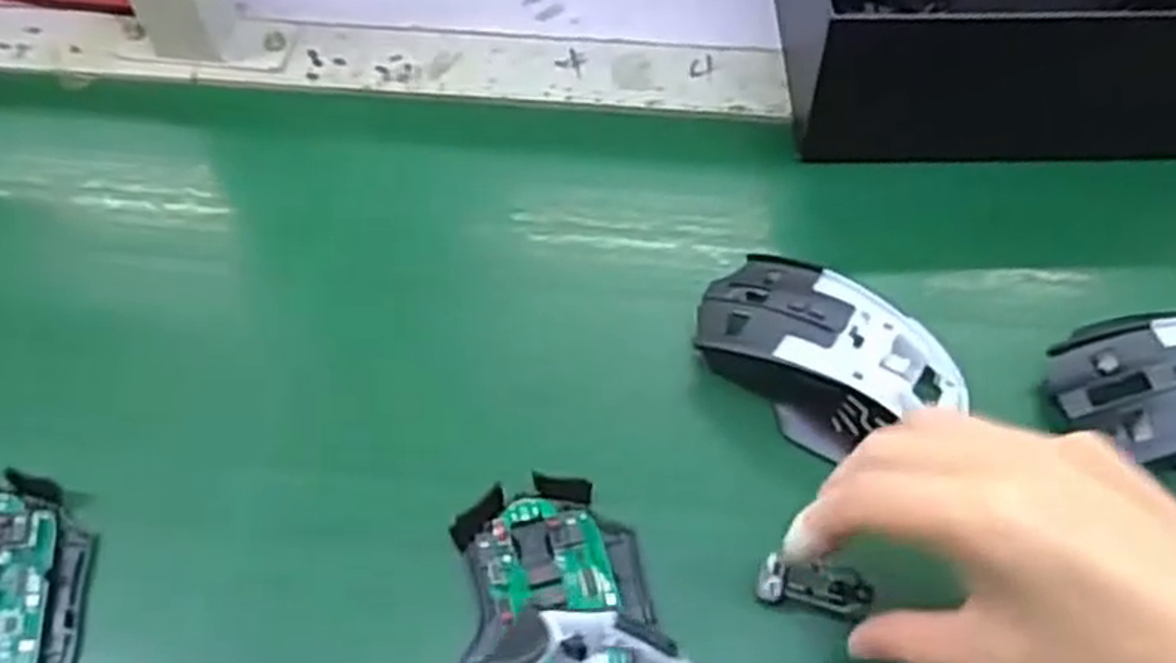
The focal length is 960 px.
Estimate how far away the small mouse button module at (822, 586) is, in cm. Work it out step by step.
Endpoints: (758, 574), (875, 599)
Physical size ~ 4.4 cm
Size in pixels = sqrt((875 - 758)**2 + (599 - 574)**2) = 120 px
Depth = focal length * physical size / size in pixels = 960 * 4.4 / 120 = 35.2 cm
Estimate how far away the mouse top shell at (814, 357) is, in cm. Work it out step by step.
Endpoints: (698, 306), (967, 409)
Physical size ~ 12.2 cm
Size in pixels = sqrt((967 - 698)**2 + (409 - 306)**2) = 288 px
Depth = focal length * physical size / size in pixels = 960 * 12.2 / 288 = 40.7 cm
